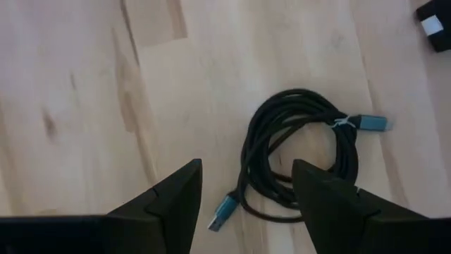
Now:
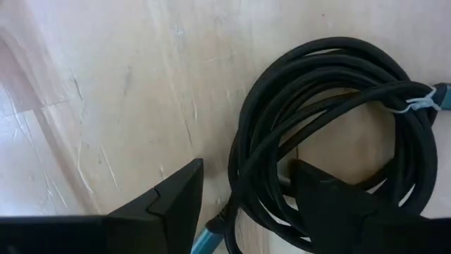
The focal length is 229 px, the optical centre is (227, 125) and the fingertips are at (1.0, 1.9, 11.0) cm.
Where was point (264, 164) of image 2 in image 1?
[260, 154]
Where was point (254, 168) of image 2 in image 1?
[253, 156]
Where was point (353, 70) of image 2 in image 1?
[305, 104]
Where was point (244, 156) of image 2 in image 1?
[249, 149]
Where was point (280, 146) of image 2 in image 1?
[270, 146]
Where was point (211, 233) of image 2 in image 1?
[231, 198]
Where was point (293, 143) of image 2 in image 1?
[277, 144]
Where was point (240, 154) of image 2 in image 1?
[247, 148]
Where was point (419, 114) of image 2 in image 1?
[344, 129]
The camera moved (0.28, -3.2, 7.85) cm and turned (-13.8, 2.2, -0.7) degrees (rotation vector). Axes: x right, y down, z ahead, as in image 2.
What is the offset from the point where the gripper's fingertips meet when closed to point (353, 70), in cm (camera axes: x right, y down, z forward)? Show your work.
Same point in image 1: (305, 104)
Lens distortion: small
Without the rotation = (305, 104) rotated by (13.8, -2.2, 0.7) degrees = (300, 48)
Disparity in x = 300 - 353 = -53 px
Pixels from centre = 300 - 227 = 73 px
Depth = (focal length × move right - pixels from centre × move ahead) / disparity = (229 × 0.28 - 73 × 7.85) / (-53) = (64.12 - 573.05) / (-53) = -508.93 / (-53) = 9.6 cm
Right of the camera = (x - centre x) × depth / focal length = (353 - 227) × 9.6 / 229 = 5.3 cm
Down from the camera = (y - centre y) × depth / focal length = (70 - 125) × 9.6 / 229 = -2.3 cm
Offset = (right, down, depth) - fingertips = (5.3, -2.3, 9.6) - (1.0, 1.9, 11.0) = (4.3, -4.2, -1.4) cm
Would closing now pinch that exact spot? no
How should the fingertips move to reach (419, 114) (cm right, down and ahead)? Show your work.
Same point in image 1: (344, 129)
Lens distortion: small
Without the rotation = (344, 129) rotated by (13.8, -2.2, 0.7) degrees = (336, 75)
Disparity in x = 336 - 419 = -83 px
Pixels from centre = 336 - 227 = 109 px
Depth = (focal length × move right - pixels from centre × move ahead) / disparity = (229 × 0.28 - 109 × 7.85) / (-83) = (64.12 - 855.65) / (-83) = -791.53 / (-83) = 9.5 cm
Right of the camera = (x - centre x) × depth / focal length = (419 - 227) × 9.5 / 229 = 8.0 cm
Down from the camera = (y - centre y) × depth / focal length = (114 - 125) × 9.5 / 229 = -0.5 cm
Offset = (right, down, depth) - fingertips = (8.0, -0.5, 9.5) - (1.0, 1.9, 11.0) = (7.0, -2.4, -1.5) cm
Would closing now pinch that exact spot? no
